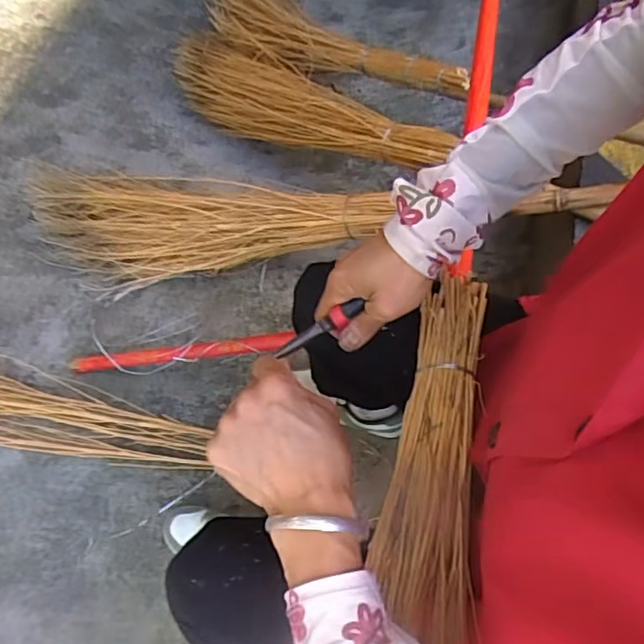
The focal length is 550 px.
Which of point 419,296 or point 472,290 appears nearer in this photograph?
point 419,296

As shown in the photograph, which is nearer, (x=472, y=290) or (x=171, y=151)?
(x=472, y=290)

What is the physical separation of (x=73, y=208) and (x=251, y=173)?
368mm

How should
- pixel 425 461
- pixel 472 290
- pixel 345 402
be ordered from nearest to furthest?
pixel 425 461
pixel 472 290
pixel 345 402

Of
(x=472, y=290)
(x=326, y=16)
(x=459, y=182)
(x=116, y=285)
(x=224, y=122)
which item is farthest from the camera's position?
(x=326, y=16)

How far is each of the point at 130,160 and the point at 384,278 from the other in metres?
0.98

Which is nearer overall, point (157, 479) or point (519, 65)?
point (157, 479)

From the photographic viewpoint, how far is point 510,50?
137.0 centimetres

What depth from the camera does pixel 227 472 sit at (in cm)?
35.9

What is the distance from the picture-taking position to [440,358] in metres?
0.47

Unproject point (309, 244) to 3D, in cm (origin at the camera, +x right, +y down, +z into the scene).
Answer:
(-2.1, -12.7, 90.4)

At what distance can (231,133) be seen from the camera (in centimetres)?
116.3

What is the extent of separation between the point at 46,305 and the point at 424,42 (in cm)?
102.7

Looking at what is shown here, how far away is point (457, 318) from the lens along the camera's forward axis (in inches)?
19.30

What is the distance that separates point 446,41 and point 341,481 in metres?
1.27

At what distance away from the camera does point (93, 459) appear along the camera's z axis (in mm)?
949

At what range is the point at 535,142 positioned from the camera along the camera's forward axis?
374 mm

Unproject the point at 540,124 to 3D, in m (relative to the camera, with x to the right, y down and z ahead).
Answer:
(0.145, -0.131, 0.369)

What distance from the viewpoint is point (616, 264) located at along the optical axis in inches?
11.50

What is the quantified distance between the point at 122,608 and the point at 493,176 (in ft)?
2.77

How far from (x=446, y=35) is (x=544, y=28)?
296mm

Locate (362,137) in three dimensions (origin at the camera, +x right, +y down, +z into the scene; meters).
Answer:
(0.069, -0.316, 0.948)

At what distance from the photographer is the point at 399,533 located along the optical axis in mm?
411
